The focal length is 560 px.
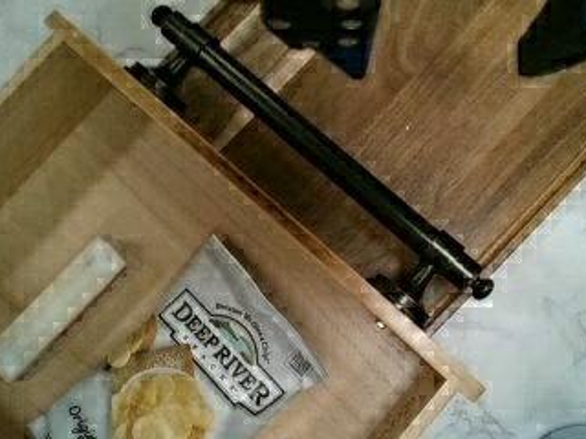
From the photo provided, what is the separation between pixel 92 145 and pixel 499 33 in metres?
0.338

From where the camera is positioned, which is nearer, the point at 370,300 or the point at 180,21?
the point at 370,300

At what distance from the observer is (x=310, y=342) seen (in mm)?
422

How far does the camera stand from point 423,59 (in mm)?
451

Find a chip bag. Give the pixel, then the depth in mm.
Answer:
(202, 366), 395 mm

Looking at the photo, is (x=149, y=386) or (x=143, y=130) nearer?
(x=149, y=386)

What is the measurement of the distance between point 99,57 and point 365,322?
10.18 inches

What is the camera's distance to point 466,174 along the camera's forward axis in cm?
43.7

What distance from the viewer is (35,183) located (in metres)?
0.465

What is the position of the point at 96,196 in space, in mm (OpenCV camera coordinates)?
(-154, -18, 458)

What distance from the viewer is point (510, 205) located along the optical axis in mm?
429

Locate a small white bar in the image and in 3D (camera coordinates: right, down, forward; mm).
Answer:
(55, 306), at (-168, 62, 417)

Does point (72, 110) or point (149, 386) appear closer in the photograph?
point (149, 386)

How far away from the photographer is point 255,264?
0.434m

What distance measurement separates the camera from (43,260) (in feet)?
1.497

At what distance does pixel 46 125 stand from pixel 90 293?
0.429 feet

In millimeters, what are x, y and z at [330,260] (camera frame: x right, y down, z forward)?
(23, 25, 345)

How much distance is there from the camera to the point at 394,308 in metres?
0.338

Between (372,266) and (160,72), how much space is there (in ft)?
0.686
